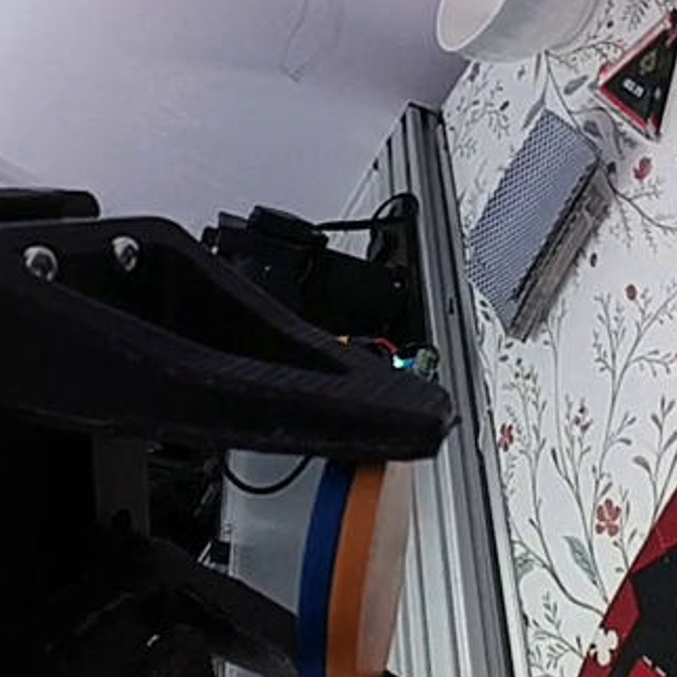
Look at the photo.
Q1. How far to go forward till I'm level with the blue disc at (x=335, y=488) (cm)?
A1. 0.8 centimeters

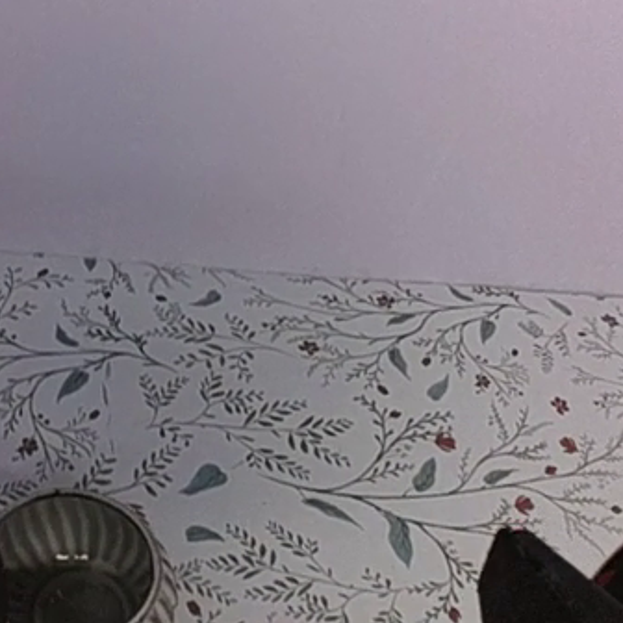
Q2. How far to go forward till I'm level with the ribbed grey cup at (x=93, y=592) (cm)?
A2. 13.1 centimeters

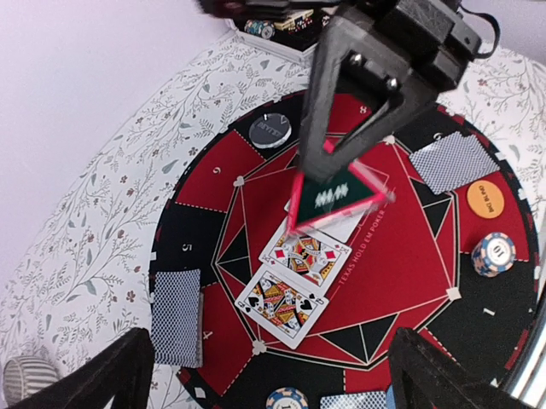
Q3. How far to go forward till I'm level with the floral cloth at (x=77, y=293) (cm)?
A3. 21.4 centimeters

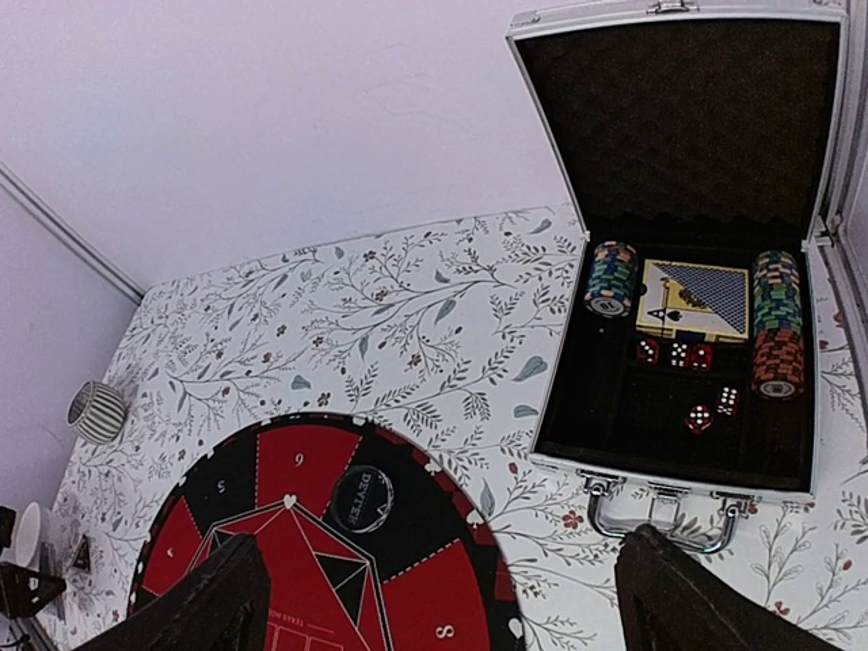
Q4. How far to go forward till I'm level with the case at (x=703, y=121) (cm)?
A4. 22.0 centimeters

